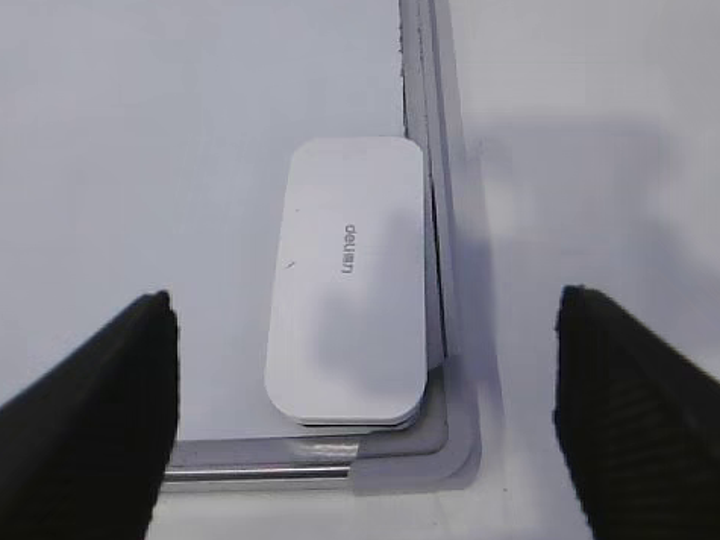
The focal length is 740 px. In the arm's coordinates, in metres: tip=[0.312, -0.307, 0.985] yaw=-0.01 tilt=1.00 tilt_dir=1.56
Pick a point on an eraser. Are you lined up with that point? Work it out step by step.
Eraser: at (347, 279)
Where the gripper would land if it went straight down: (356, 520)
Offset right in the picture: about -0.003 m
Offset up in the picture: about 0.085 m
Picture right, in the arm's axes = (cos(yaw), sin(yaw)) = (cos(-0.01), sin(-0.01)) = (1.000, -0.010)
Picture up, in the arm's axes = (-sin(yaw), cos(yaw)) = (0.010, 1.000)
Move = offset right * picture right + offset up * picture up = -0.003 * (1.000, -0.010) + 0.085 * (0.010, 1.000) = (-0.002, 0.085) m
Target = tip + move = (0.312, -0.307) + (-0.002, 0.085) = (0.310, -0.222) m
Length of the move = sqrt((-0.002)^2 + 0.085^2) = 0.085 m
Lined up (within 0.02 m)? 0.085 >= 0.02, so no
